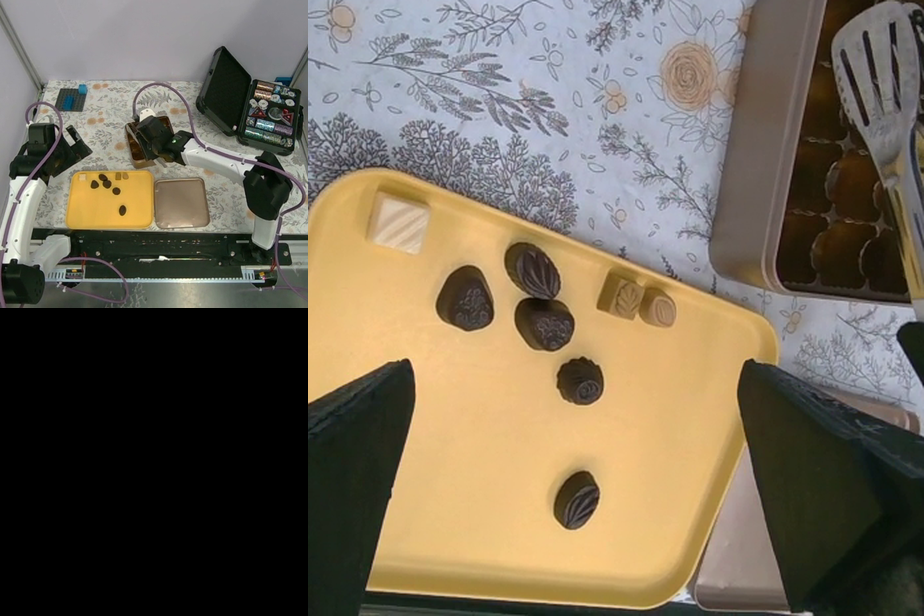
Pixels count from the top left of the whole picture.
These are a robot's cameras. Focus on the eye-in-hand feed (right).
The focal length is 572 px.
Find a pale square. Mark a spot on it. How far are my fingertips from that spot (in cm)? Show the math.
Where the fingertips would meet: at (579, 376), depth ≈ 14.9 cm
Pale square: at (397, 221), depth ≈ 27.5 cm
Ahead = object depth - fingertip depth = 27.5 - 14.9 = 12.6 cm
Right of the fingertips ≈ -9.0 cm
Down from the fingertips ≈ -5.8 cm
Total distance = √(ahead² + right² + down²) = √(12.6² + (-9.0)² + (-5.8)²) = 16.5 cm
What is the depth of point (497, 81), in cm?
29.7
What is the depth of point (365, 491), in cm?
11.5
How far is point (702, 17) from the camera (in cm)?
33.5
